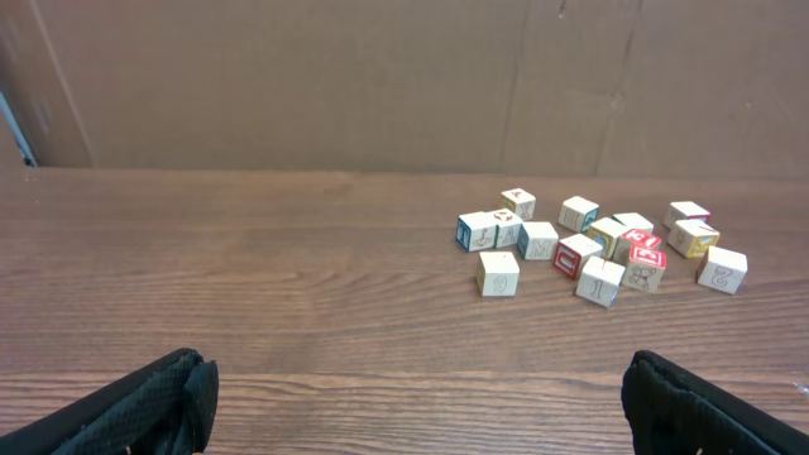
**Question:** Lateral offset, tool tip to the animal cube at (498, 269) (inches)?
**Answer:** 3.2 inches right, approximately.

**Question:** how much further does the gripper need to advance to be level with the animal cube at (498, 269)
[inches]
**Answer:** 9.3 inches or so.

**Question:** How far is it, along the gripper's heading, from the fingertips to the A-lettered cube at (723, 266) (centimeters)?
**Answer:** Around 25.0 centimeters forward.

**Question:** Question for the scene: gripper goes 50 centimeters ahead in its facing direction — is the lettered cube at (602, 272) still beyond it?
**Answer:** no

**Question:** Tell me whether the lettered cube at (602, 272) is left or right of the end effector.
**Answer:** From what I can see, right.

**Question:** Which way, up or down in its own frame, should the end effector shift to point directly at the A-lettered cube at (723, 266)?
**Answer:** It's down.

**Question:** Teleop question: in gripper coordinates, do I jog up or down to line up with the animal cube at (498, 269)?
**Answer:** It's down.

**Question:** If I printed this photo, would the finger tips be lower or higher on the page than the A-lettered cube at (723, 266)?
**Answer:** The finger tips are lower in the photo.

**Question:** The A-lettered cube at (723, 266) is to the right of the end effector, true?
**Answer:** yes

